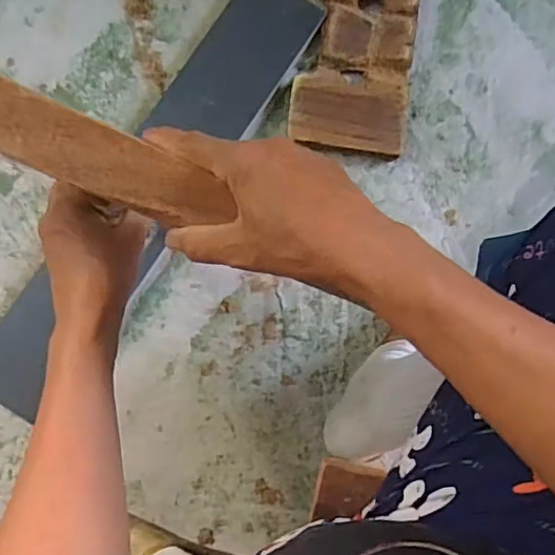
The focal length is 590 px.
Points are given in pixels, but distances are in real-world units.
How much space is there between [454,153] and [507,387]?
16.10 inches

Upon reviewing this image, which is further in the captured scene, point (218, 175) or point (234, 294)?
point (234, 294)

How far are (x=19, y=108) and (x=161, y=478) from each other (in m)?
0.416

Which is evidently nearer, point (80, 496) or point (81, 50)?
point (80, 496)

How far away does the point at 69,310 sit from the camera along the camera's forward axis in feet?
1.306

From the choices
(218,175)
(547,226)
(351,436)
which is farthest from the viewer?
(351,436)

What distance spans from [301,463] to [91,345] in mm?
305

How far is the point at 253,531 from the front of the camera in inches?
24.02

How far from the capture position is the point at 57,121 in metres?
0.320

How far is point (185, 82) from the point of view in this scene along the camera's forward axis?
2.040ft

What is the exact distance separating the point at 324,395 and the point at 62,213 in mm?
333

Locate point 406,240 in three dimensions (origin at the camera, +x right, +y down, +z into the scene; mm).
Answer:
(67, -20, 308)

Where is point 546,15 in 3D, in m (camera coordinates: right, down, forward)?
(0.300, -0.293, 0.643)

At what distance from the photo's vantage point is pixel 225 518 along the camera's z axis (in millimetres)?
610

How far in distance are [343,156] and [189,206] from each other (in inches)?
12.97

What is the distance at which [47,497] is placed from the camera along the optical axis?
33.7cm

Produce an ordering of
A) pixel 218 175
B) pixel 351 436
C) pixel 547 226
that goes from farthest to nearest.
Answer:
pixel 351 436
pixel 547 226
pixel 218 175

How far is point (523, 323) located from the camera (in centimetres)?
29.2

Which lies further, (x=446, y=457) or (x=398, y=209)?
(x=398, y=209)

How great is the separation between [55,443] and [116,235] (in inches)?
5.50

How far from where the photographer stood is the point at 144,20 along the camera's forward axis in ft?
2.070

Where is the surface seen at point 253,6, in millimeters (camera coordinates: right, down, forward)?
(-25, -291, 631)

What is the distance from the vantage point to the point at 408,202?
0.637m
